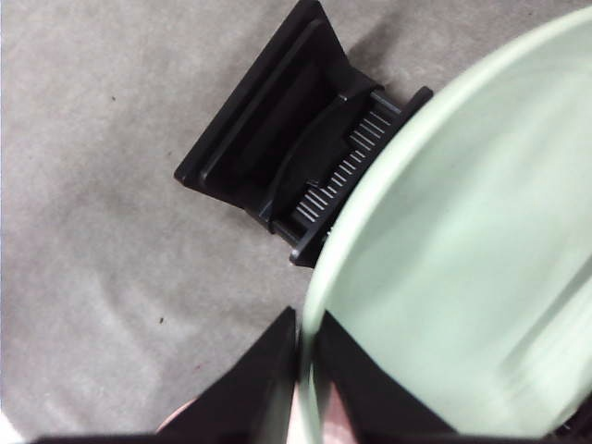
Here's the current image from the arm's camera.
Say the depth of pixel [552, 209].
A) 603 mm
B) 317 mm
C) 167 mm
C) 167 mm
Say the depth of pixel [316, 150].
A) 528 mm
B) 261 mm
B) 261 mm
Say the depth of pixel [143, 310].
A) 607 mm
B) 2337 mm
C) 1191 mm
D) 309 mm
D) 309 mm
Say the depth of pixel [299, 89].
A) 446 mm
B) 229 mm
B) 229 mm
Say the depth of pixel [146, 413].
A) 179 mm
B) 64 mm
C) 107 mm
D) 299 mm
D) 299 mm
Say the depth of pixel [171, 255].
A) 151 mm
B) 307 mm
B) 307 mm
